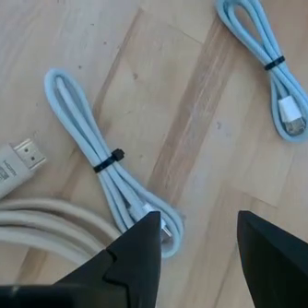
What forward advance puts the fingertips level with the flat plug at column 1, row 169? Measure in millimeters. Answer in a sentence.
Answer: Ignoring sideways offset, the flat plug at column 1, row 169 is ahead of the fingertips along the gripper's pointing direction by 38 mm.
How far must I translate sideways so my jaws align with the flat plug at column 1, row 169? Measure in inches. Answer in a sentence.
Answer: For the fingers to line up with the flat plug at column 1, row 169, the hand should shift 3.6 in left.
